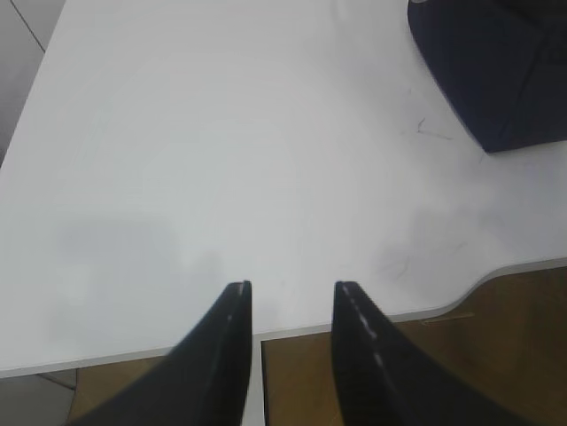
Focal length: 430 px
1. For this photo, is the point at (434, 93) or the point at (508, 206) closer to the camera?
the point at (508, 206)
2. Can you tell me which is farther away, the point at (165, 285) or the point at (104, 95)?
the point at (104, 95)
3. Please report the distance between the lens and the point at (182, 174). Measure in cm.
approx. 43.9 cm
4. Work out how far the point at (206, 100) is from the camera's viewpoint. Measure in cm.
approx. 49.9 cm
5. please estimate depth for the point at (86, 145)
Measure in cm.
approx. 48.6 cm
6. How far from the point at (182, 174) is the point at (434, 93), in cm?
approx. 26.9 cm
